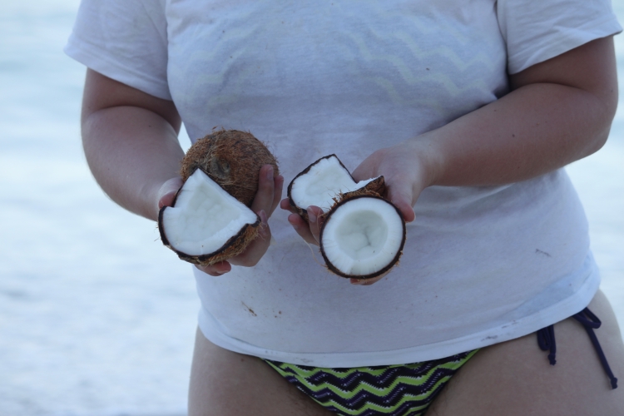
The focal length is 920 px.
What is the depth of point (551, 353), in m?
1.02
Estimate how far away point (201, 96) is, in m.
1.08
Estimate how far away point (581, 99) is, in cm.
102.6
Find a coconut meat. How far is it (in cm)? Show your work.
Pixel: (204, 216)
Endpoints: (165, 231), (241, 203)
Apparent span = sqrt((241 - 165)^2 + (231 - 203)^2) = 81 px
Physical span: about 9.0 cm
Depth = focal length * physical span / apparent span = 920 * 9.0 / 81 = 102.2 cm
